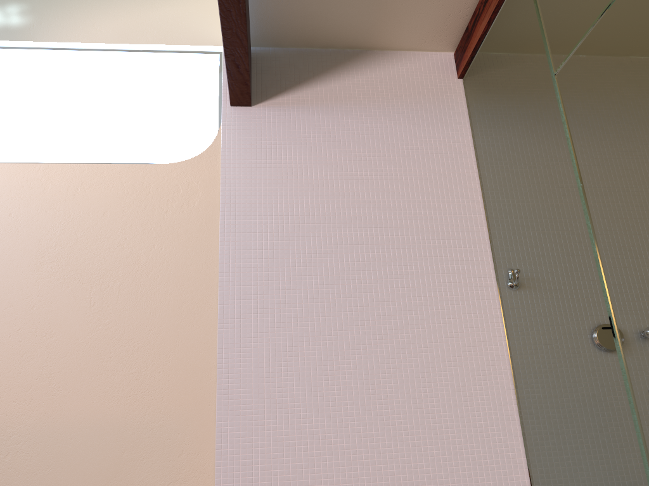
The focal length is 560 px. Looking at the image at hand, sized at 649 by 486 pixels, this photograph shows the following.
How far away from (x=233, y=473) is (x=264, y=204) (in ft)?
3.28

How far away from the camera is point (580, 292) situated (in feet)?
5.25

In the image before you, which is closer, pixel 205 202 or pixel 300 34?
pixel 205 202

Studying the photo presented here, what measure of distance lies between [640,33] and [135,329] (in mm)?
1757

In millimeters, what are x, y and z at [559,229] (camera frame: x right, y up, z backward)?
(714, 110, -1708)

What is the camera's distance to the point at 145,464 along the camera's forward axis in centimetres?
187

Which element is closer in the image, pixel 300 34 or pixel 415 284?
pixel 415 284

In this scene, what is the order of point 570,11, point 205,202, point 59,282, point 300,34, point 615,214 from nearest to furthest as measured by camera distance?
point 615,214 < point 570,11 < point 59,282 < point 205,202 < point 300,34

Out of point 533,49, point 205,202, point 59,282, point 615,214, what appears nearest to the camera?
point 615,214

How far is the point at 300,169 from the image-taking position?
7.53ft

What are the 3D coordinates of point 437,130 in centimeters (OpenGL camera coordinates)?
(49, 58, -243)

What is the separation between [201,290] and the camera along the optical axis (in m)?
2.07

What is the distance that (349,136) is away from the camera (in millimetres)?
2379

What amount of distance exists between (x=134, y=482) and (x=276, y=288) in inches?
32.0

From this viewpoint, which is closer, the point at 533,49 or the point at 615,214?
the point at 615,214

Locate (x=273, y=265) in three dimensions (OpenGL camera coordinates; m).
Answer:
(-0.19, 0.00, -2.13)

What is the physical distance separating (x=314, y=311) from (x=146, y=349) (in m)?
0.61

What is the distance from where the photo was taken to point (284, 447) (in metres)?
1.92

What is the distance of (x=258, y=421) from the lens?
1.94m

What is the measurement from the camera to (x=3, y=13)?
8.12ft

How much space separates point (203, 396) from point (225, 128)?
1.10 m

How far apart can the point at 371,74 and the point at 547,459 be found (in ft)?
5.66

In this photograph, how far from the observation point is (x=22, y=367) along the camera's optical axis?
193 centimetres
